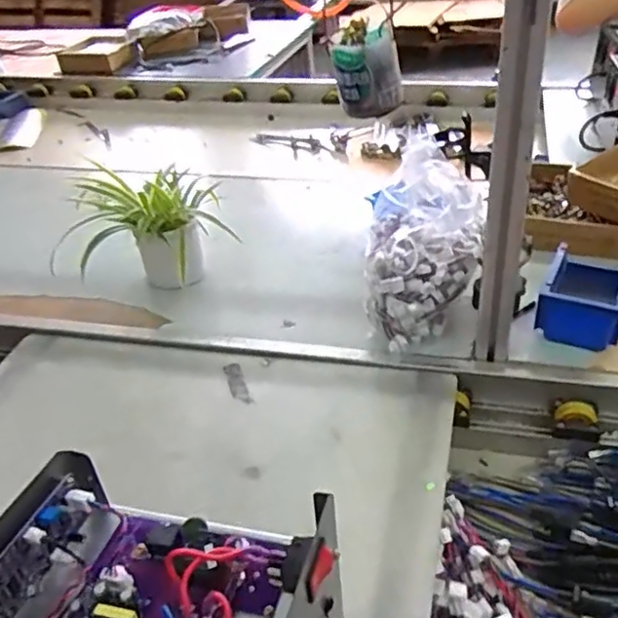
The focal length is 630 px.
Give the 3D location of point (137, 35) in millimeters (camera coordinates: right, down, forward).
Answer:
(-584, -943, 2218)

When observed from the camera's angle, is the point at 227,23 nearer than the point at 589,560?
No

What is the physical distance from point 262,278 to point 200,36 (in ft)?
5.414

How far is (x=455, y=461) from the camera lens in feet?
2.487

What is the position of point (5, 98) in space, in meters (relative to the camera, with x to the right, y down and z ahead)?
(-0.937, -0.653, 2.035)

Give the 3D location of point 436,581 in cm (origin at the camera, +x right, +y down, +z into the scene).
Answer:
(12.0, 25.6, 57.8)

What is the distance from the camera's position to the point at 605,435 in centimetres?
71.0

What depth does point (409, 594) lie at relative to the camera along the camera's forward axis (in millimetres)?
564

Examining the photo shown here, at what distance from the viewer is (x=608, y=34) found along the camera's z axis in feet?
4.670

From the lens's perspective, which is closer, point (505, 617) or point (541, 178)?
point (505, 617)

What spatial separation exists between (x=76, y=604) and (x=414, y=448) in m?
0.370

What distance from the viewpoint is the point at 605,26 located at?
1451 millimetres

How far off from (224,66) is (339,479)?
1.877m

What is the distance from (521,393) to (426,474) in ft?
0.604

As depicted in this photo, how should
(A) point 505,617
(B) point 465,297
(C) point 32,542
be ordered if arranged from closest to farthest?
(C) point 32,542, (A) point 505,617, (B) point 465,297

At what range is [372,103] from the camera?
578mm

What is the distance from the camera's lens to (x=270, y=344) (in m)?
0.844

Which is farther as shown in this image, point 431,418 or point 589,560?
point 431,418

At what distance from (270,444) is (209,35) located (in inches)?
78.28

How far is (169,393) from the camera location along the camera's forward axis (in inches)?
31.61

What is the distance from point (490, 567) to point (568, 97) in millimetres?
1297

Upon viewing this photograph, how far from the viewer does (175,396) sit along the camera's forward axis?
2.612 ft

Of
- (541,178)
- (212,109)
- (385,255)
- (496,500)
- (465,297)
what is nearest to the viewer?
(496,500)
